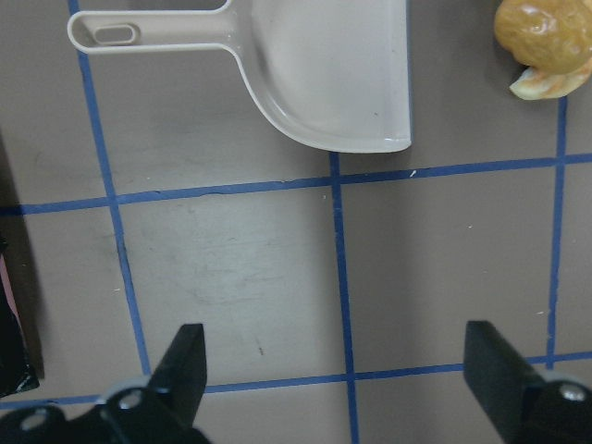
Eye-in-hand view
1. What is the forward (approach-axis) distance from the jaw tips to the dustpan?
30.4 centimeters
2. What is the vertical displacement of the dustpan from the gripper axis in the gripper's frame?
Up 13.5 centimeters
